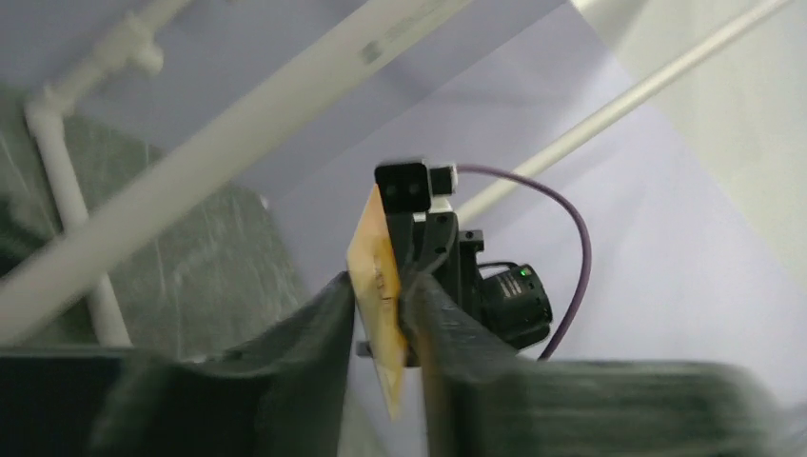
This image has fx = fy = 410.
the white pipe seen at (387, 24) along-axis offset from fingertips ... 9 centimetres
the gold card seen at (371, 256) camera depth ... 15 centimetres
